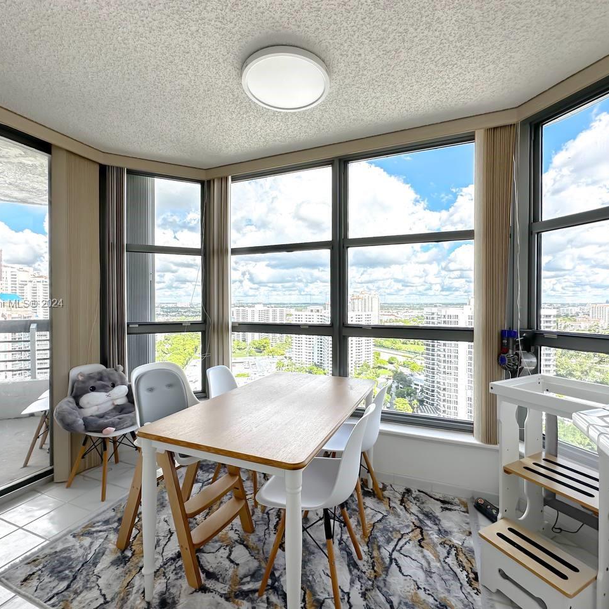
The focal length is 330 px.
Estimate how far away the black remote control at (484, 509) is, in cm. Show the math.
Opposite edges: (474, 499), (497, 518)
Real span across the view ≈ 19.5 cm
Apparent span = sqrt((497 - 474)^2 + (518 - 499)^2) = 30 px
Distance from the camera = focal length * real span / apparent span = 330 * 19.5 / 30 = 214.5 cm
